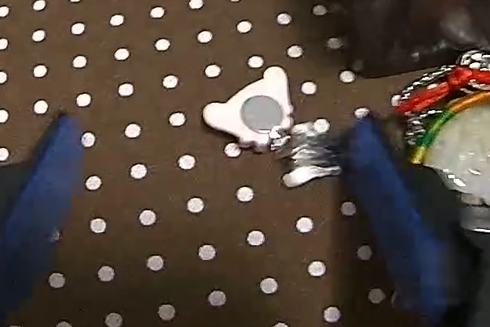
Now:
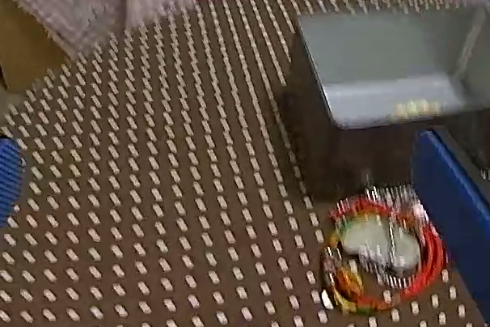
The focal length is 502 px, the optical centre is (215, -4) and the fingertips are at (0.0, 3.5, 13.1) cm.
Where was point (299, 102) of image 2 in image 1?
out of view
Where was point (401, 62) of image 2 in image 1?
out of view
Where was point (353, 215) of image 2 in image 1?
[443, 110]
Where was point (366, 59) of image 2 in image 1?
out of view
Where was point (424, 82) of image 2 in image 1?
out of view
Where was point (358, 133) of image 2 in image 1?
out of view
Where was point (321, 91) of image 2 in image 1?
out of view
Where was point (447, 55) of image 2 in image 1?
out of view
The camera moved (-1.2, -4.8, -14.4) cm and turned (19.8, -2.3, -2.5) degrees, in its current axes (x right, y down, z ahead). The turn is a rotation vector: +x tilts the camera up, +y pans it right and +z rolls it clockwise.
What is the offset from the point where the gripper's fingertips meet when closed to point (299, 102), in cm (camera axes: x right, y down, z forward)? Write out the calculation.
In image 1: out of view, so can't triangulate
Depth ≈ 29.1 cm
Right of the camera ≈ 5.0 cm
Down from the camera ≈ 6.3 cm
Offset = (right, down, depth) - fingertips = (5.0, 6.3, 29.1) - (0.0, 3.5, 13.1) = (5.0, 2.8, 16.0) cm
Between the fingers? no
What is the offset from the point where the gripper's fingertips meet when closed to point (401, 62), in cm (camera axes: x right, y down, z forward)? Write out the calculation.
In image 1: out of view, so can't triangulate
Depth ≈ 33.3 cm
Right of the camera ≈ 13.0 cm
Down from the camera ≈ 4.6 cm
Offset = (right, down, depth) - fingertips = (13.0, 4.6, 33.3) - (0.0, 3.5, 13.1) = (13.0, 1.1, 20.2) cm
Between the fingers? no
